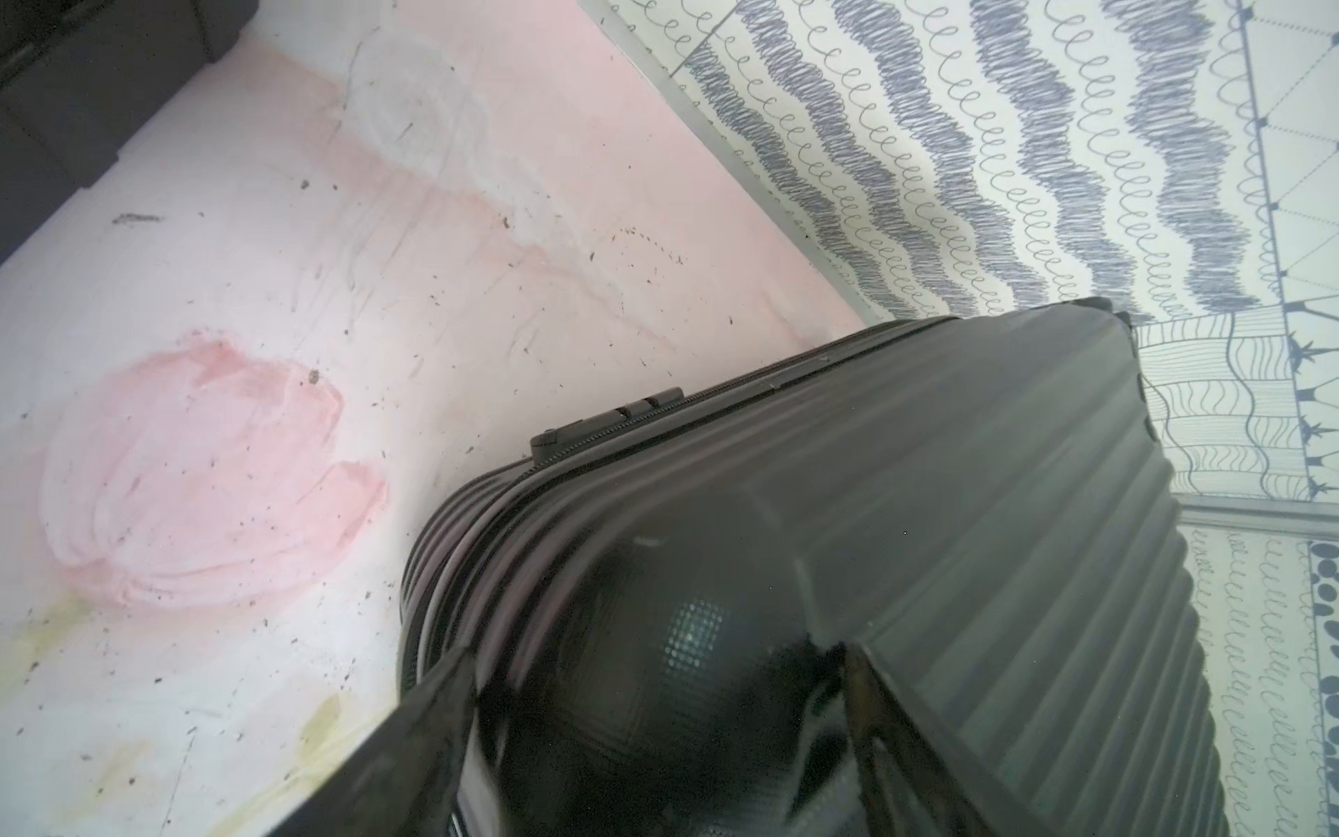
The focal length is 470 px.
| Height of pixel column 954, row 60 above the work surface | 144mm. |
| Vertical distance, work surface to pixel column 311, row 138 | 0mm. |
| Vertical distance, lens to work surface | 270mm. |
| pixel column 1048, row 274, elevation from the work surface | 137mm. |
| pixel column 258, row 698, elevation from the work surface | 0mm. |
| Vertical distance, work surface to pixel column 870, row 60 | 104mm. |
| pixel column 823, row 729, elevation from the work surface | 206mm. |
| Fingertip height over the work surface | 190mm. |
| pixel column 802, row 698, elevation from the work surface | 205mm. |
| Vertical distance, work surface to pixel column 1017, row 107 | 163mm. |
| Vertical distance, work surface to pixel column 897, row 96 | 107mm. |
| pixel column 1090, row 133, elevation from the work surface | 191mm. |
